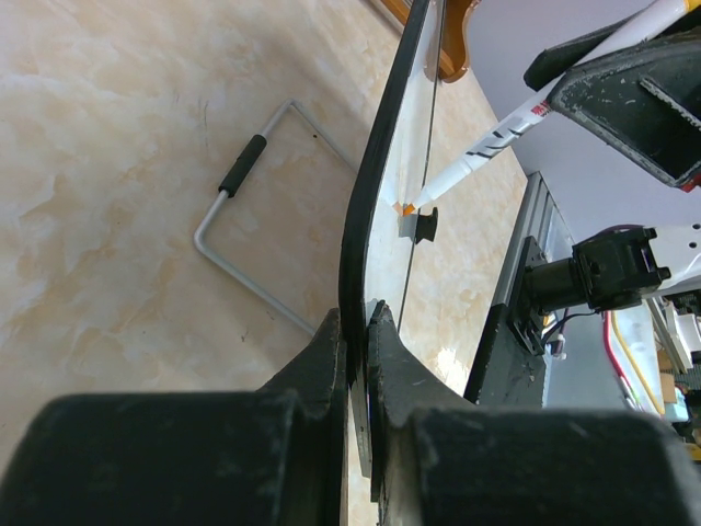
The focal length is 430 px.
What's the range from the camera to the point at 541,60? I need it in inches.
roughly 6.6 in

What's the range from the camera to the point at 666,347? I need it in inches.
roughly 50.7 in

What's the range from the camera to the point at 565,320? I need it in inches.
roughly 25.6 in

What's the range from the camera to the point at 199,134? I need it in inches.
roughly 10.0 in

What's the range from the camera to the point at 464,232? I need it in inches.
roughly 19.3 in

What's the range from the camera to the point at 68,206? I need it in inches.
roughly 7.5 in

